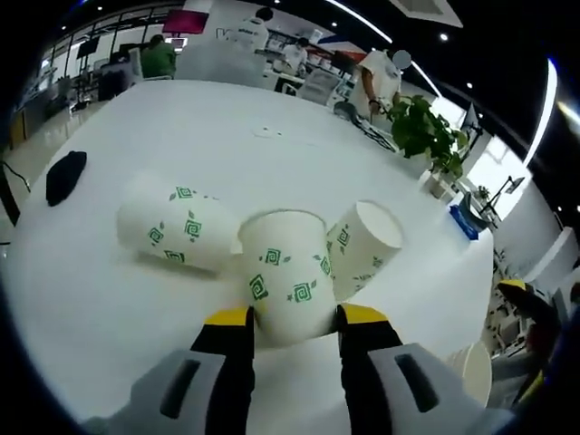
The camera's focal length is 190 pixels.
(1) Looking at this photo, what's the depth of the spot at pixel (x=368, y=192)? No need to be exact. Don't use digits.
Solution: fourteen inches
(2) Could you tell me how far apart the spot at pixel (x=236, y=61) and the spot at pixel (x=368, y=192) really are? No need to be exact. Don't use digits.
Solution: thirty-four inches
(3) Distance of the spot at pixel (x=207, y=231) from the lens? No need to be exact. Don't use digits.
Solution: four inches
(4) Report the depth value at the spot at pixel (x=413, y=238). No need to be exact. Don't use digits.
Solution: twelve inches
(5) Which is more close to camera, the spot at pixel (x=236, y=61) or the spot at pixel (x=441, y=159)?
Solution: the spot at pixel (x=441, y=159)
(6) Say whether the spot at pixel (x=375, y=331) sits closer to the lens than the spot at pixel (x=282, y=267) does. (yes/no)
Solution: yes
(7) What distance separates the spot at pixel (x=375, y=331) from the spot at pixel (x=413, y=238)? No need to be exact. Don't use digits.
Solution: twelve inches
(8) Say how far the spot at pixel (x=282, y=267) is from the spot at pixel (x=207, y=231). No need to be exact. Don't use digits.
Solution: two inches
